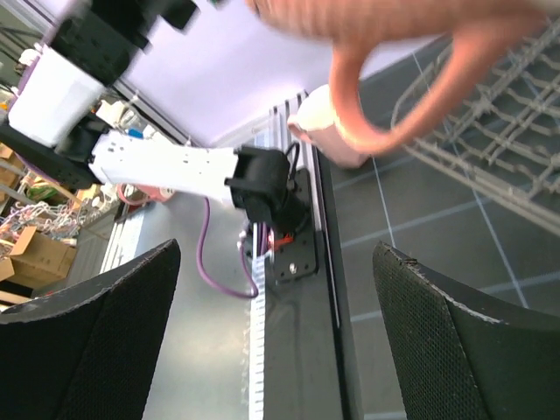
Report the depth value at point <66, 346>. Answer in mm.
71 mm.
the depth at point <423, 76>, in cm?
54.9 cm.
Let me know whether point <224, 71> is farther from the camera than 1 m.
Nope.
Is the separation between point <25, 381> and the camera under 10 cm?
Yep.
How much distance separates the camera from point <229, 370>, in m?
0.478 m.
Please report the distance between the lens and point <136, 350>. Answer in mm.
106 mm.
